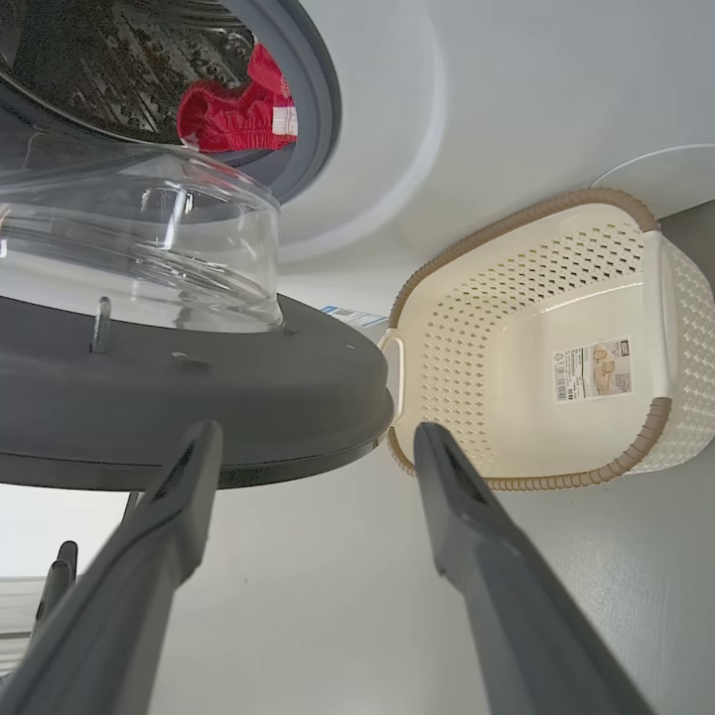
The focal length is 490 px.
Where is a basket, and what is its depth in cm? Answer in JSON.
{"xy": [491, 328], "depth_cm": 58.6}
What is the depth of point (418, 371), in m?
0.566
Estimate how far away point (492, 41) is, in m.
0.252
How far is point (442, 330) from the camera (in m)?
0.575
